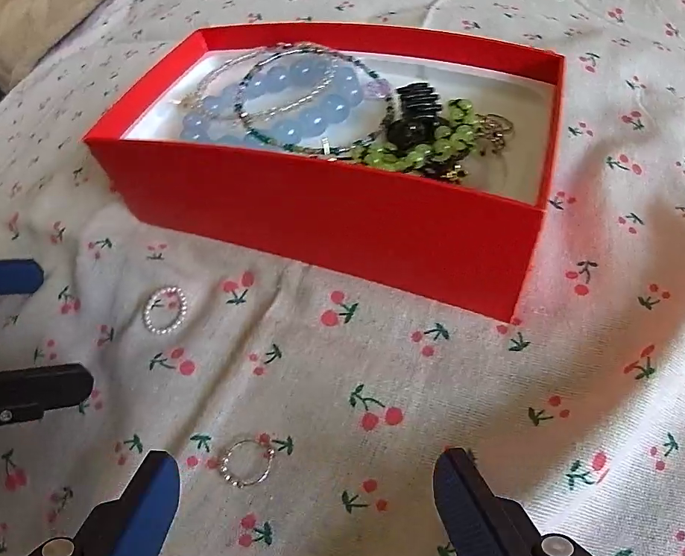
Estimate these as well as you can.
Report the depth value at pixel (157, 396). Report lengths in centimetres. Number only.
15.7
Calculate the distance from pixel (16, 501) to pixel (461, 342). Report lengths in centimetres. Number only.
18.5
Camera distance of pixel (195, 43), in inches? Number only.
8.3
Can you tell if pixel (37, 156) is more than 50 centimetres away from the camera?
no
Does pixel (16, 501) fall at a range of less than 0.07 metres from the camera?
no
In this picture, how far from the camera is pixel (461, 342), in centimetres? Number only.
15.1
